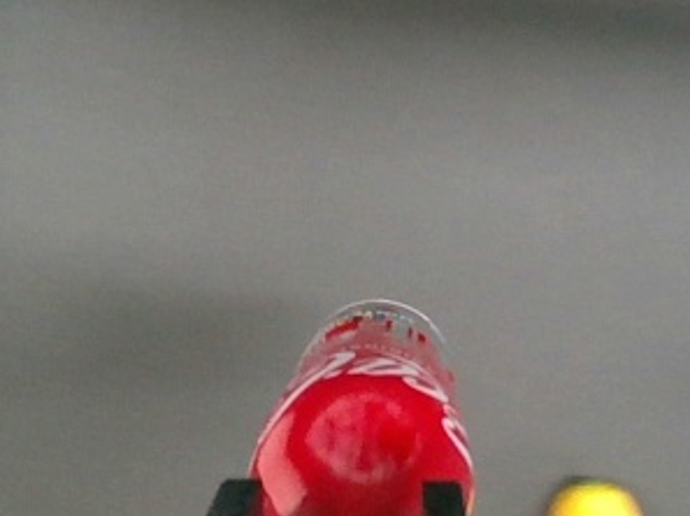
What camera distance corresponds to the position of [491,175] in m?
0.56

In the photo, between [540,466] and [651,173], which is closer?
[651,173]

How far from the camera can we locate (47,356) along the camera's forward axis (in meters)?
0.59

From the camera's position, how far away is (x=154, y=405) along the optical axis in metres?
0.59

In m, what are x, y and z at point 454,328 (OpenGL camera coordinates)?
(0.071, -0.045, -0.578)

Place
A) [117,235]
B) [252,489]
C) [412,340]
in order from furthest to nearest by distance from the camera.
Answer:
1. [117,235]
2. [412,340]
3. [252,489]

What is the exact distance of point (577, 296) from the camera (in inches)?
22.53

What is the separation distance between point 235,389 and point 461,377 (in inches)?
5.78

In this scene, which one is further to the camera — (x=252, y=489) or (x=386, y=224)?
(x=386, y=224)

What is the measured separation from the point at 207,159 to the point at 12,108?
125mm

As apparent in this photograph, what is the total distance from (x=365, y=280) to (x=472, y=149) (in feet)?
0.35

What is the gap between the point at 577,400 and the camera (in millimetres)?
585

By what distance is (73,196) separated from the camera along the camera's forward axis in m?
0.57

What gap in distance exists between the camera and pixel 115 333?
587 mm

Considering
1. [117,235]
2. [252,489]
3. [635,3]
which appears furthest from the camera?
[117,235]

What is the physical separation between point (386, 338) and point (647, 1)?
40.5cm

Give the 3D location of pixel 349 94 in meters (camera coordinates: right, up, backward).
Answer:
(0.003, 0.102, -0.555)

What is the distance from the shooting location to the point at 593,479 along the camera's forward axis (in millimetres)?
592

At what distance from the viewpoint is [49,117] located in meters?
0.56

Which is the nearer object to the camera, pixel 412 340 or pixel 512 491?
pixel 412 340

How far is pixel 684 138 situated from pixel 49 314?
0.42m

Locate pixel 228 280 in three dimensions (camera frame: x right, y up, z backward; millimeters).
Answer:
(-74, -14, -578)

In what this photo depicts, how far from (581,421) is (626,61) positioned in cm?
23.5
